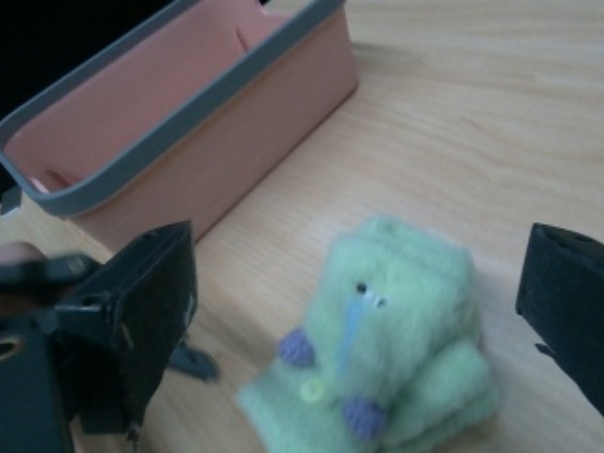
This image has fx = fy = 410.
Work out which of the glove at pixel (384, 331) and the bin at pixel (191, 121) is closer to the camera. Answer in JSON.
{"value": "glove"}
Work out which of pixel (335, 259) and pixel (559, 338) is closer to the camera. Answer in JSON.
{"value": "pixel (559, 338)"}
Work out which of pixel (180, 133) and pixel (340, 36) is closer to the camera. Answer in JSON.
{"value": "pixel (180, 133)"}
Work out which of pixel (6, 304) and pixel (465, 19) is closer to the camera. Answer in JSON.
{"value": "pixel (6, 304)"}
What's the length of the vector from the glove at pixel (384, 331) to the bin at pixel (191, 121) in inches? Answer in JSON.
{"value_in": 6.8}
Q: distance between pixel (497, 21) and pixel (335, 259) in inches? Answer in JSON.
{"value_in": 12.0}
More than 6.9 in between the camera and pixel (497, 21)? Answer in JSON.
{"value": true}
